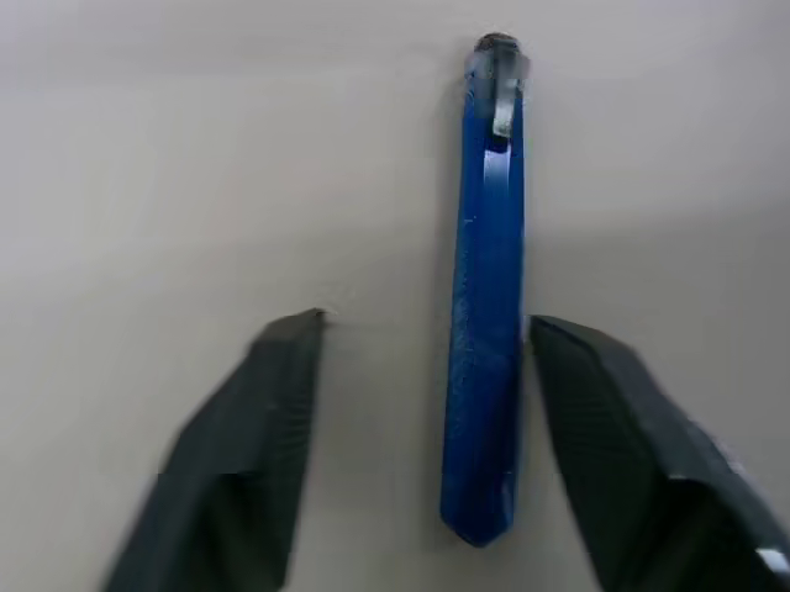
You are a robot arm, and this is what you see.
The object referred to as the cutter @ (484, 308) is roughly 4 inches long.
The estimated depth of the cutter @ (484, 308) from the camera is 4 inches.
